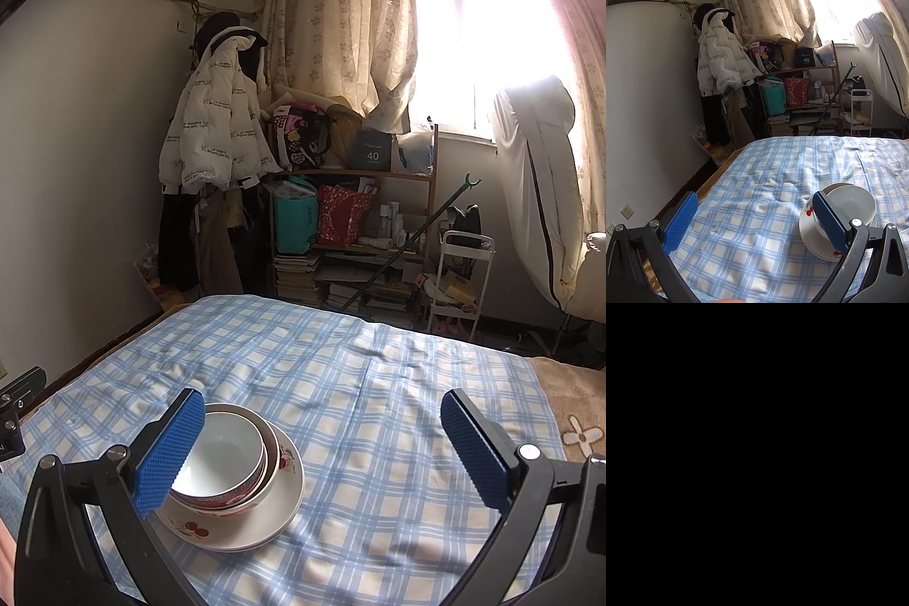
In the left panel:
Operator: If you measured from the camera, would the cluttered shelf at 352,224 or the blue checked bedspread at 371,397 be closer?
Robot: The blue checked bedspread.
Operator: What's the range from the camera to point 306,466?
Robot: 31.9 cm.
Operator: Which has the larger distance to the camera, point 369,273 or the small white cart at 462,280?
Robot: Point 369,273.
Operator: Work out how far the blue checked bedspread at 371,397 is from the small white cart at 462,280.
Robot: 80.2 cm.
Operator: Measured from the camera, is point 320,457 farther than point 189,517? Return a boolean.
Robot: True
